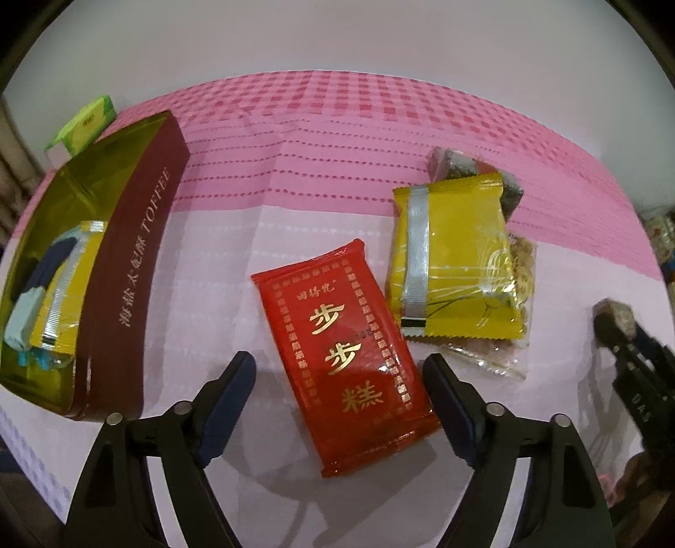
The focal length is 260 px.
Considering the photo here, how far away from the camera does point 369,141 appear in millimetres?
195

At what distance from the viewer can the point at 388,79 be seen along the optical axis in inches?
10.91

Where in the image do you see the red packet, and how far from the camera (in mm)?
[344,361], 105 mm

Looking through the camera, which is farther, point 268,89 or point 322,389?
point 268,89

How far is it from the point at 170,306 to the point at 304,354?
0.09 meters

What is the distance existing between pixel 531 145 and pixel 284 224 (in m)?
0.33

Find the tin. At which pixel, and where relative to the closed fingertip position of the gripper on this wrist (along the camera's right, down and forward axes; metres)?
[139,270], offset (-0.117, -0.043, -0.010)

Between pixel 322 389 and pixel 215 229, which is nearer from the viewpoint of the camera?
pixel 322 389

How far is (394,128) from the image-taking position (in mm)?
208

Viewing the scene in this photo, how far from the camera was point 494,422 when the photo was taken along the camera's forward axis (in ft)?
0.20

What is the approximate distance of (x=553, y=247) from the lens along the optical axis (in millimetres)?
159

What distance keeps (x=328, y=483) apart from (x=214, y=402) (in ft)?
0.22

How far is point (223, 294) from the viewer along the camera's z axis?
0.13 meters

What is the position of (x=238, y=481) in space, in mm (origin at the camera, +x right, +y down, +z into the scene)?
(-47, 94, 90)

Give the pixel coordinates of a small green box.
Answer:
(87,122)

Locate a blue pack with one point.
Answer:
(36, 291)

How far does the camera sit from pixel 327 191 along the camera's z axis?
0.17 meters

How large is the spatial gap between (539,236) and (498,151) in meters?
0.11

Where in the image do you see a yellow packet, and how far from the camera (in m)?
(454, 261), 0.117 m

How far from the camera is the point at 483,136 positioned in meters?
0.22

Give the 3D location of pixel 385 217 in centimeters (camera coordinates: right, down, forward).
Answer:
(3.0, -4.3, 15.9)

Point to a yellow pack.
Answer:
(63,291)

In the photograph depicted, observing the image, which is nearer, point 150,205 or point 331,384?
point 331,384
